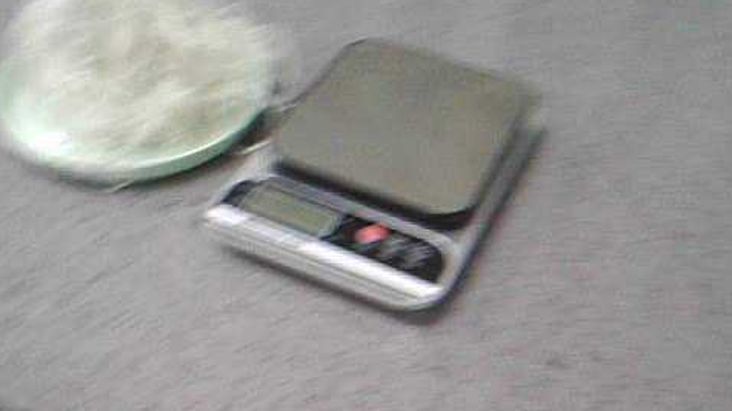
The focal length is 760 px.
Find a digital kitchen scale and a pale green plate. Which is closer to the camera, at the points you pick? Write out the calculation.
Digital kitchen scale: at (377, 187), depth ≈ 43.4 cm
Pale green plate: at (14, 119), depth ≈ 49.5 cm
Depths: 43.4 < 49.5
Closer to the camera: digital kitchen scale
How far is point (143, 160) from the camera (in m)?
0.47
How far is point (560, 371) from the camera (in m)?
0.40
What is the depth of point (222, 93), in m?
0.49
